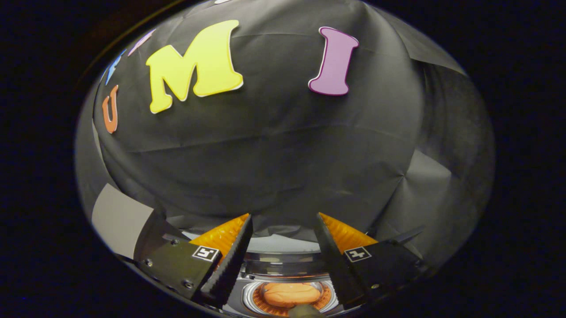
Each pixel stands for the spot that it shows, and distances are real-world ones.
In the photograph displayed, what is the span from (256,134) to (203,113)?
7.59 inches

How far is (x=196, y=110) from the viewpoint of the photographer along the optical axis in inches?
13.65

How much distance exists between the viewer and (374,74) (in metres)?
0.321

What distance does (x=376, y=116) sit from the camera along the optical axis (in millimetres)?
408

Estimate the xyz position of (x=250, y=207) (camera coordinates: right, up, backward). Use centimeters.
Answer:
(-20.6, -30.7, -75.5)

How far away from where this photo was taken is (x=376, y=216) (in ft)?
1.860

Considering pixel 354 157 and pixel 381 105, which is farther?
pixel 354 157

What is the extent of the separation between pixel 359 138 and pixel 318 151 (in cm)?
17.2

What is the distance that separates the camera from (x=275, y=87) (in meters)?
0.348

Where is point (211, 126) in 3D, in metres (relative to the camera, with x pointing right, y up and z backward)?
(-0.241, 0.125, -0.397)

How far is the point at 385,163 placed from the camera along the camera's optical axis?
460 mm

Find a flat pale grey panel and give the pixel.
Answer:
(119, 221)

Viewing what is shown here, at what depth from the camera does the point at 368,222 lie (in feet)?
1.994

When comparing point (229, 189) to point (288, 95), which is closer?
point (288, 95)

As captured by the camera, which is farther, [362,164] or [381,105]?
[362,164]

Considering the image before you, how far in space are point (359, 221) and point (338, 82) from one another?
0.774m

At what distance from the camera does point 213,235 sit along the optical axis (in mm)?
89

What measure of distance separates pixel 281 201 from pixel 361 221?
469 millimetres
